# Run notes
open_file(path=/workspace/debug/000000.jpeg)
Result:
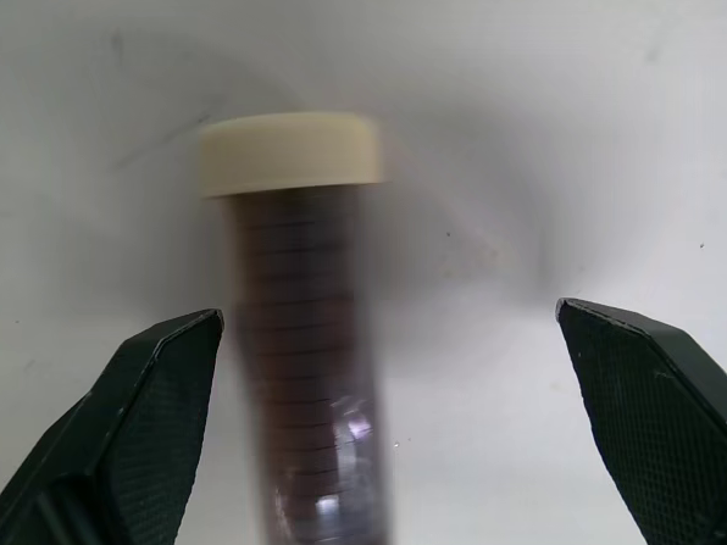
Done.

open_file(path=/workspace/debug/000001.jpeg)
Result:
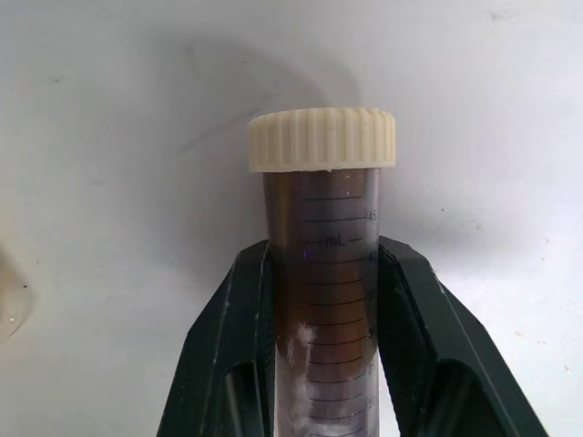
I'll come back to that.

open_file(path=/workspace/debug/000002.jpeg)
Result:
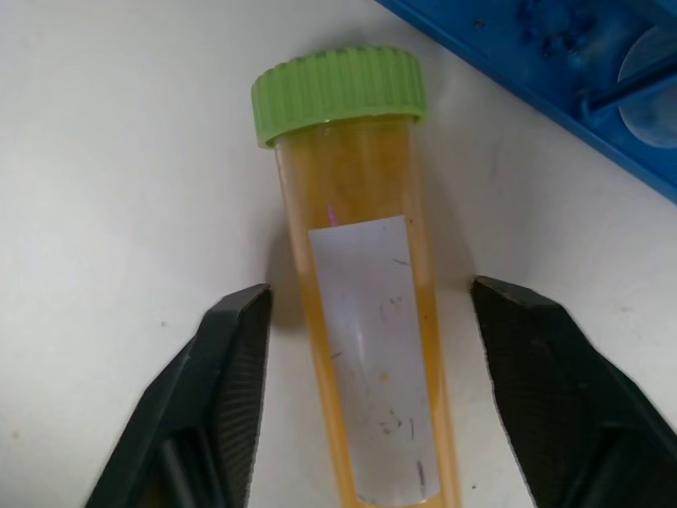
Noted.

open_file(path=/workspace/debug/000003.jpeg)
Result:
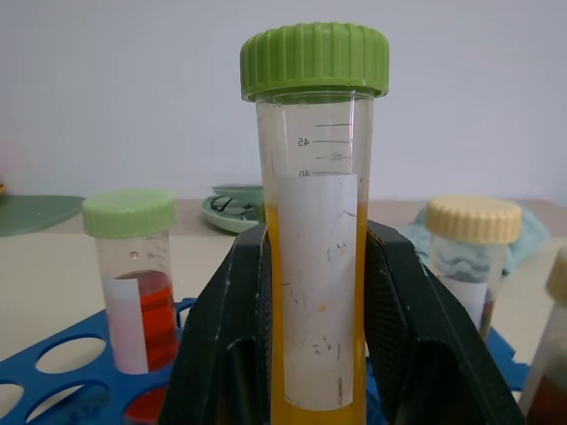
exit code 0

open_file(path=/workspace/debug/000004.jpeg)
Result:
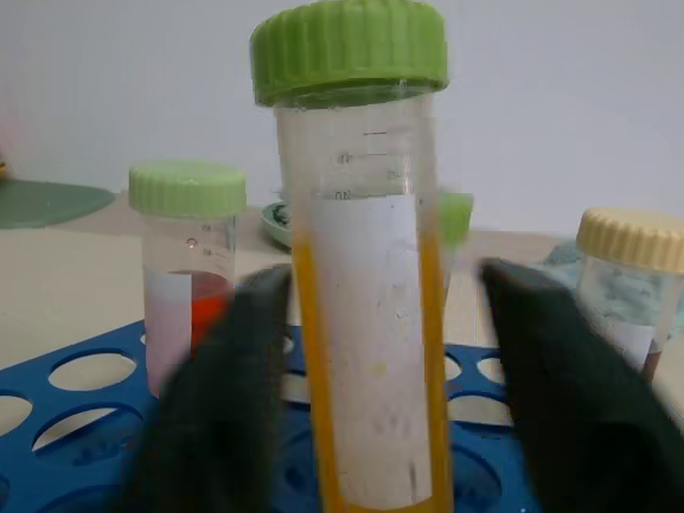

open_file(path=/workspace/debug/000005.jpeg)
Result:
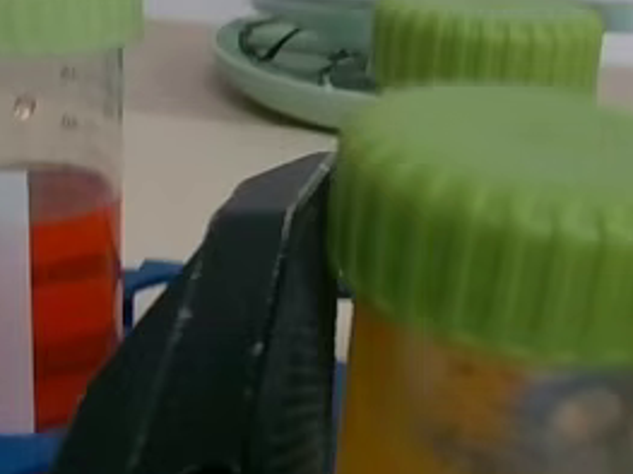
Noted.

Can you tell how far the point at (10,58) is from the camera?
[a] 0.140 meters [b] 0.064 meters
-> a
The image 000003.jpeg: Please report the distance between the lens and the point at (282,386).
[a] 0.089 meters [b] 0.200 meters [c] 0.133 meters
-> a
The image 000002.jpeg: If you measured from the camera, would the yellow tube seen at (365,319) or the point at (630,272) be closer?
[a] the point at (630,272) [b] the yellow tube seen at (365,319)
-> b
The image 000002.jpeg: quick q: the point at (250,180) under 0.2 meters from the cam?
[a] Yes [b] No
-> a
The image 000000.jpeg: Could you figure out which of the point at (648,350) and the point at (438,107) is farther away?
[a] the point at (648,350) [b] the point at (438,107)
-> b
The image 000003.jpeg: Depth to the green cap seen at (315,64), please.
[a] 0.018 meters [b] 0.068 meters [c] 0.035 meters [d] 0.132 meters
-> b
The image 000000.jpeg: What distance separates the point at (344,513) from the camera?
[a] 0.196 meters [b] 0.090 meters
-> b
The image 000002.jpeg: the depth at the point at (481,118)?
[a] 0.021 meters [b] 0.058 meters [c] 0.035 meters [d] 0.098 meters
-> d
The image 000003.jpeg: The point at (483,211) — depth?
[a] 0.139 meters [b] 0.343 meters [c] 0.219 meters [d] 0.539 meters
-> a
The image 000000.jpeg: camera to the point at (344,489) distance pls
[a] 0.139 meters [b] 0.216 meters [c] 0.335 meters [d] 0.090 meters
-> d
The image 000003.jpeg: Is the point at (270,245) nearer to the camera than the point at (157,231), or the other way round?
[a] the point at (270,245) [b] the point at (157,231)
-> a
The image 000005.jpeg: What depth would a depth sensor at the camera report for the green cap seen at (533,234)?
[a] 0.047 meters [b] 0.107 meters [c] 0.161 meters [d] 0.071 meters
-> d
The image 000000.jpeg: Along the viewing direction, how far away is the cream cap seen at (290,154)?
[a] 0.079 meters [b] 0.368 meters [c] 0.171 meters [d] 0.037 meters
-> a
